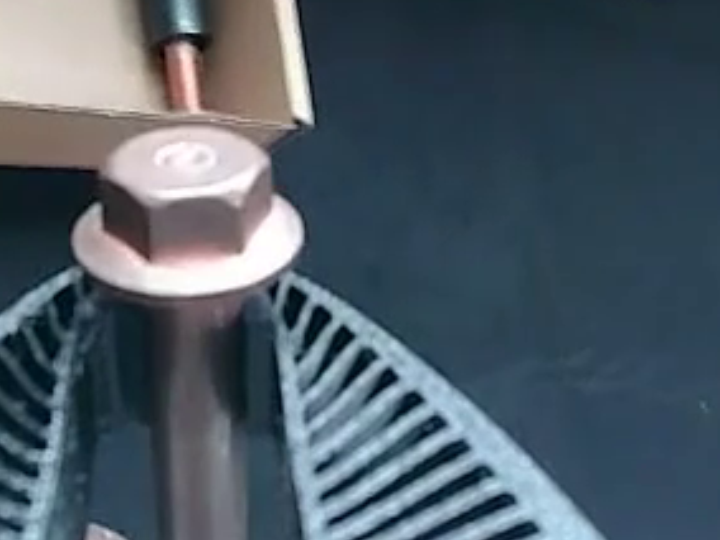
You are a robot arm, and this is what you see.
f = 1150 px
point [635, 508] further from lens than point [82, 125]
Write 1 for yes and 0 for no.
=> 1
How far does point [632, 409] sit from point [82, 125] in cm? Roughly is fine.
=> 23
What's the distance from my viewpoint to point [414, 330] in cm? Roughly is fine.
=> 36
